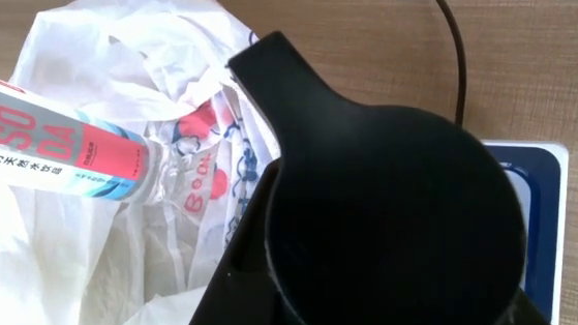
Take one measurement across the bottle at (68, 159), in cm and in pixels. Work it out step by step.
Physical size ≈ 5.3 cm
Edges: (56, 191), (86, 115)
Size in the image = sqrt((86 - 56)^2 + (191 - 115)^2) = 82 px
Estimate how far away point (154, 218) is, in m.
0.294
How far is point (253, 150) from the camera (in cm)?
27.7
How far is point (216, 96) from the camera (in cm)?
29.2
